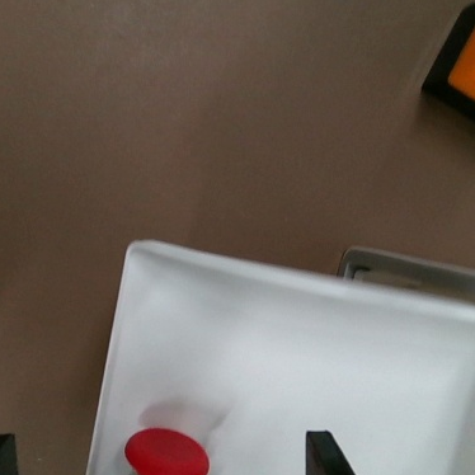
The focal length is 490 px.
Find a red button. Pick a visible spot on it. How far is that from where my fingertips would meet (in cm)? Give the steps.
Where the fingertips would meet: at (161, 440), depth ≈ 16.4 cm
Red button: at (169, 461), depth ≈ 21.0 cm
Forward = object depth - fingertip depth = 21.0 - 16.4 = 4.6 cm
Right of the fingertips ≈ 0.1 cm
Down from the fingertips ≈ 2.6 cm
Distance = √(forward² + right² + down²) = √(4.6² + 0.1² + 2.6²) = 5.3 cm
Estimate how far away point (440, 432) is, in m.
0.253
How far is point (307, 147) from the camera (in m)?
0.379
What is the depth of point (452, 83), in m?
0.350
